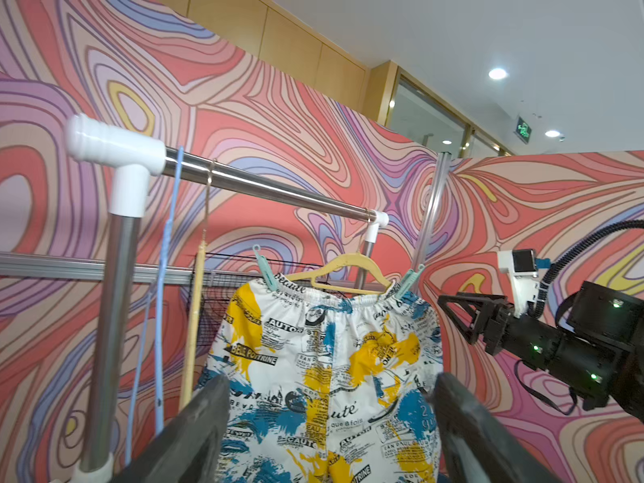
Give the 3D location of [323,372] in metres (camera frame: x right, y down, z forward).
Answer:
(0.005, 0.227, 0.503)

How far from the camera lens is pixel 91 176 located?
1.700 feet

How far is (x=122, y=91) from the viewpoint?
0.518 metres

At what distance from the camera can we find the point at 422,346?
1.728 feet

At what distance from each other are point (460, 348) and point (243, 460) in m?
0.702

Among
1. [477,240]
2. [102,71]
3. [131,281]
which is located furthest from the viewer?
[477,240]

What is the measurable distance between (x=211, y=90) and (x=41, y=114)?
286 mm

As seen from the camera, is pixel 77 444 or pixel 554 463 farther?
pixel 554 463

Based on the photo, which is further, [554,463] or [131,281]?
[554,463]

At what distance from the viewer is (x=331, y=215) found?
0.825m

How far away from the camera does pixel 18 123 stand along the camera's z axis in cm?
45.5

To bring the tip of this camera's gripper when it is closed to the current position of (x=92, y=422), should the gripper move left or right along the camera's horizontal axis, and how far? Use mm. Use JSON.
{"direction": "left", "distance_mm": 184}

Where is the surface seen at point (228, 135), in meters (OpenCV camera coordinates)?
(-0.216, -0.231, 0.633)

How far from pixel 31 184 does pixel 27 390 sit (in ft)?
1.182

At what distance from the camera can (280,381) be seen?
49.3cm

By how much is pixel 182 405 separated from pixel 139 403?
20.99 inches

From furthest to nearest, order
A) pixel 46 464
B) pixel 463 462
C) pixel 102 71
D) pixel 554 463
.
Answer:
pixel 554 463 → pixel 46 464 → pixel 102 71 → pixel 463 462

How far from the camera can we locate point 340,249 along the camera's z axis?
866mm

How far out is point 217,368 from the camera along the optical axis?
17.92 inches

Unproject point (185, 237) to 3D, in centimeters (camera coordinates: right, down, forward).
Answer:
(-30.8, -0.8, 62.6)

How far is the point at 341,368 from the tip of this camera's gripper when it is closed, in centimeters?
45.1

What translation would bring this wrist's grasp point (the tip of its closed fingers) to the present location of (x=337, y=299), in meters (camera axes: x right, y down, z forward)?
(0.025, 0.048, 0.393)

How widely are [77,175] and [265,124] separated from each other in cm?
38.3

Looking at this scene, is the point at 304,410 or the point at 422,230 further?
the point at 422,230

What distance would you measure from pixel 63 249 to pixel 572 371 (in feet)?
2.717

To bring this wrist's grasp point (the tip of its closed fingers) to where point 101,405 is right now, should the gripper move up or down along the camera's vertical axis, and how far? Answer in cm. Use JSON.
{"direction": "down", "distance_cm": 7.1}

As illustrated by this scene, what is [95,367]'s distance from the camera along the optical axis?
216 mm
